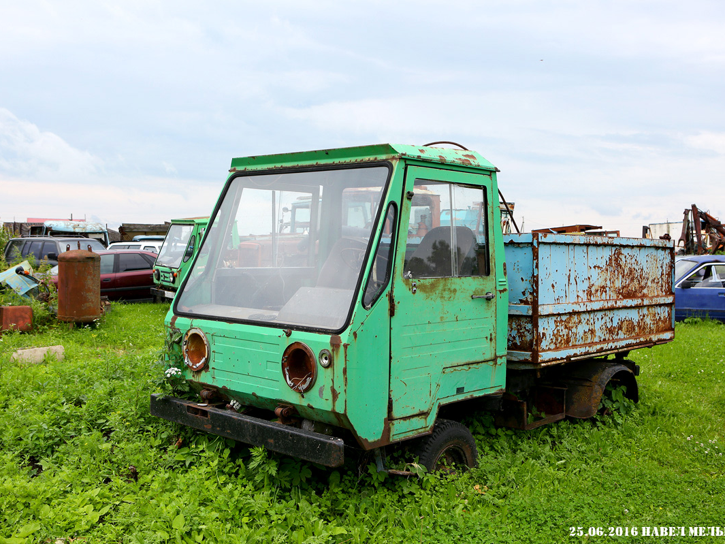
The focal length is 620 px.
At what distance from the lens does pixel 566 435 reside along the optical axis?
19.0 feet

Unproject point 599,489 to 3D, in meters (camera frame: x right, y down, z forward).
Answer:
(1.80, 1.65, 4.71)

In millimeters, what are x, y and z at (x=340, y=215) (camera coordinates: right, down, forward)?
(-162, -409, 4511)

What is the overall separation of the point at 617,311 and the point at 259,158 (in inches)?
145

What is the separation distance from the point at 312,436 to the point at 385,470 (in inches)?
26.6

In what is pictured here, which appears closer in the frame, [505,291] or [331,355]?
[331,355]

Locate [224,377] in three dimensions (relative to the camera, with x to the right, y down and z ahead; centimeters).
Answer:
(-95, 73, 432)

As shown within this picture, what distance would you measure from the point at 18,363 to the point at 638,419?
6.98m

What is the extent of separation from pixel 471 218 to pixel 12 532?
11.8 ft

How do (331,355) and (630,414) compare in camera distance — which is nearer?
(331,355)

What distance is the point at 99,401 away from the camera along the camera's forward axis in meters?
5.52

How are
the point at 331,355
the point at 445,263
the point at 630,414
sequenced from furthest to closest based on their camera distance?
the point at 630,414, the point at 445,263, the point at 331,355

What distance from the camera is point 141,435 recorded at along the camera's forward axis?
4.95m

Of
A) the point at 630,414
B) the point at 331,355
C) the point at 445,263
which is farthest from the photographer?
the point at 630,414

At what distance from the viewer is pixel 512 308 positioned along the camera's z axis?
5157 millimetres

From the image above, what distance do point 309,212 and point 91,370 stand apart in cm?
348

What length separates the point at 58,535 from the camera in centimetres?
375

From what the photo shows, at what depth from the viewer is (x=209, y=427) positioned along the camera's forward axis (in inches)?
170

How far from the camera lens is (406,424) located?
4.00 metres

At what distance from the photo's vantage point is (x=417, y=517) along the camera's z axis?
13.2 feet

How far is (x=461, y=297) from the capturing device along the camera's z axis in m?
4.43

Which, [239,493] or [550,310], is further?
[550,310]

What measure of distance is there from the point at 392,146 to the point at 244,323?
154 cm
